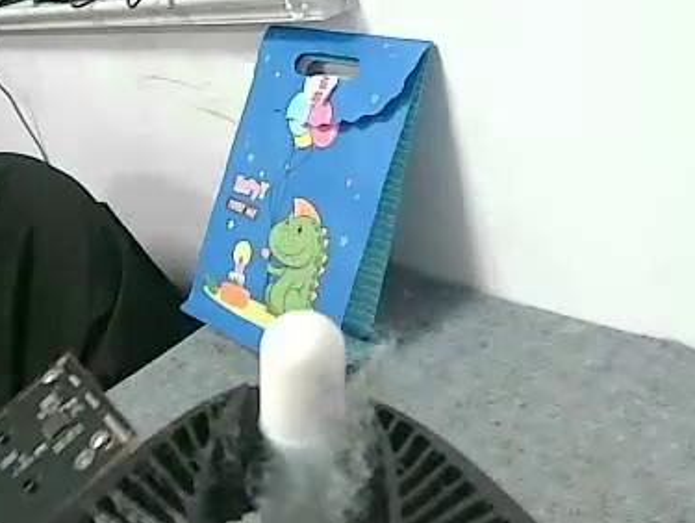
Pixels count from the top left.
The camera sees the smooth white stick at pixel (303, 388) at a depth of 11.6 centimetres.
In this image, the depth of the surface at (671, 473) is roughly 48.8 centimetres.
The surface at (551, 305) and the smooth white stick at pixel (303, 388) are 57.1 centimetres apart.
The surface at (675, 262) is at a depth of 55.9 centimetres.
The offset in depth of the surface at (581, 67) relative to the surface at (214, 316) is -22.7 centimetres.
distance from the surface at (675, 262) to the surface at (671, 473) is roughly 14.6 centimetres
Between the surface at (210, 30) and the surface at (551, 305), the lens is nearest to the surface at (551, 305).
